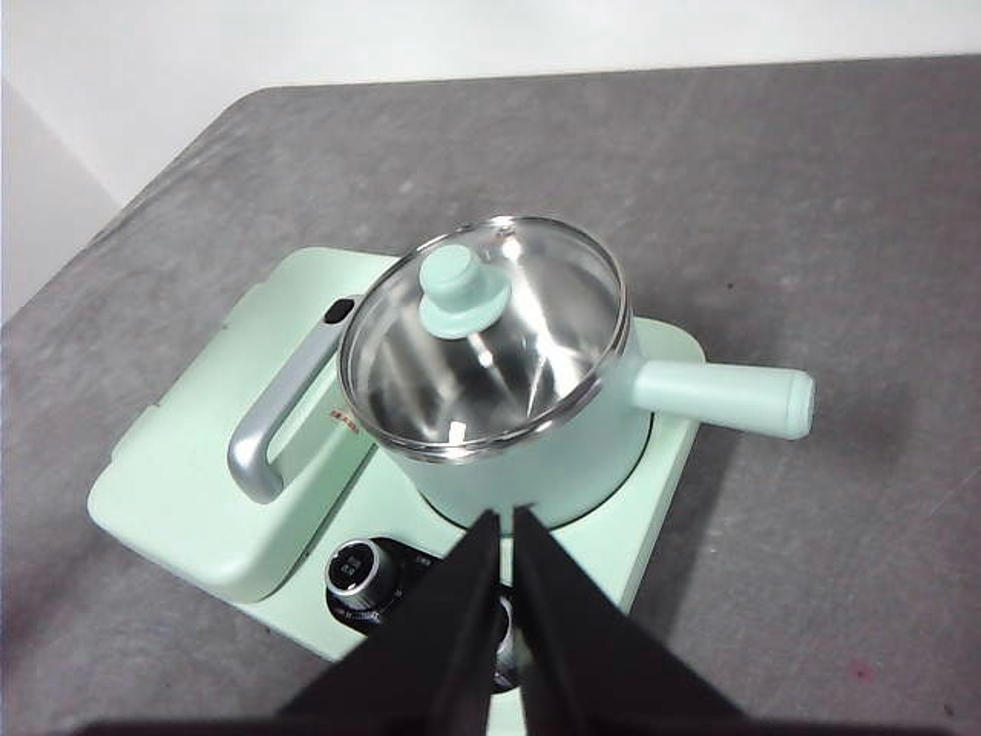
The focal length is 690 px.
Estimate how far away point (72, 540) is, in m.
0.567
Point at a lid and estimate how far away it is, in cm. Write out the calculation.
Location: (488, 331)
Opposite edges: (347, 395), (621, 279)
Size in the image = sqrt((621 - 347)**2 + (395 - 279)**2) = 298 px
Actual size ~ 15.4 cm
Depth = focal length * actual size / size in the image = 690 * 15.4 / 298 = 35.7 cm
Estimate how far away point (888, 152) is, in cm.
55.0
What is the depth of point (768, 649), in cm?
35.7
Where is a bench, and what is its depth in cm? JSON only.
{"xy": [860, 230], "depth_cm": 51.0}
